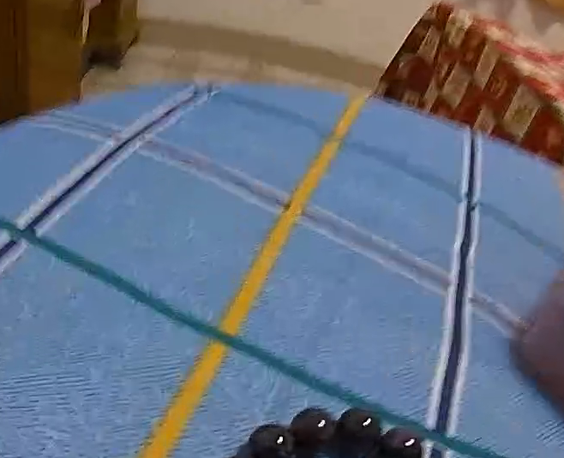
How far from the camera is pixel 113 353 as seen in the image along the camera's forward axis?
0.143 m

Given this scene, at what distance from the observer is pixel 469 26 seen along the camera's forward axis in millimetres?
1015

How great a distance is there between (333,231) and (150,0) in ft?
6.760

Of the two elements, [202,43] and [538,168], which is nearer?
[538,168]

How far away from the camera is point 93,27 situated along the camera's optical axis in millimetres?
1663

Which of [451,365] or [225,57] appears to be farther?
[225,57]

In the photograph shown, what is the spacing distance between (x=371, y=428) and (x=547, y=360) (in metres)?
0.099

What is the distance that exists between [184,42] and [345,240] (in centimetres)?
205.2

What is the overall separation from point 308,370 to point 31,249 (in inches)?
3.94

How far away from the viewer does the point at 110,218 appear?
0.186 meters

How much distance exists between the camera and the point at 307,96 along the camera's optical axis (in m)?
0.318

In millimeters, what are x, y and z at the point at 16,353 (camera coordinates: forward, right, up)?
(131, -74, -33)

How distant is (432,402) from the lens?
0.550ft

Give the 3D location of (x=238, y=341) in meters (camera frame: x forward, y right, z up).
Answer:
(0.163, -0.013, -0.035)

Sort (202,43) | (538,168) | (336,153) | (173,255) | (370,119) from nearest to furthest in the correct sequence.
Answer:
(173,255), (336,153), (370,119), (538,168), (202,43)

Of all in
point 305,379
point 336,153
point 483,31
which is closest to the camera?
point 305,379

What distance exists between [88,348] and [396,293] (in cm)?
11.9

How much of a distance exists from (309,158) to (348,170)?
20 millimetres

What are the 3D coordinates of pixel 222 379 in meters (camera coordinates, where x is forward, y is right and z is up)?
(0.150, -0.017, -0.044)

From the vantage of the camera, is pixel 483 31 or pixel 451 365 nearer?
pixel 451 365

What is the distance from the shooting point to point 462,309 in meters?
0.210

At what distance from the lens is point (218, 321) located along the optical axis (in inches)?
6.56

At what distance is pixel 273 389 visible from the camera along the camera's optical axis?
0.153 m
